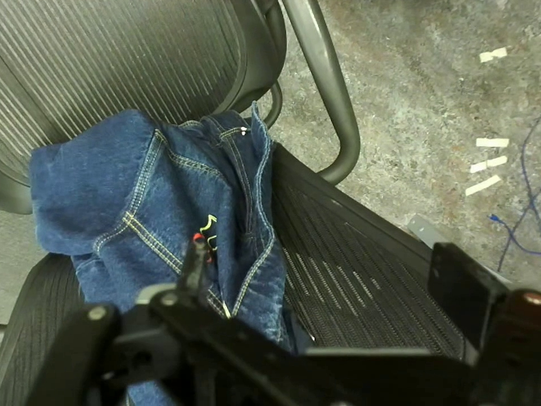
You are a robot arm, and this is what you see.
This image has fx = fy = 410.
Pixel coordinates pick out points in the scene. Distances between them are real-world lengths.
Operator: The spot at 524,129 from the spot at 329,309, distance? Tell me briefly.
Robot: Just about 1.137 m.
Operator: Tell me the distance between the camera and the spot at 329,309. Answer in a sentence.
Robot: Its depth is about 0.381 m.
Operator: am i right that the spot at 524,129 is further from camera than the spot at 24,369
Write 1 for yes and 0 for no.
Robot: 1
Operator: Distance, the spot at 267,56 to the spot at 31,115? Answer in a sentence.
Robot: The distance is about 0.377 m.
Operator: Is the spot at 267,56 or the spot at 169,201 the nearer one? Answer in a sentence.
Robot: It looks like the spot at 169,201 is nearer.
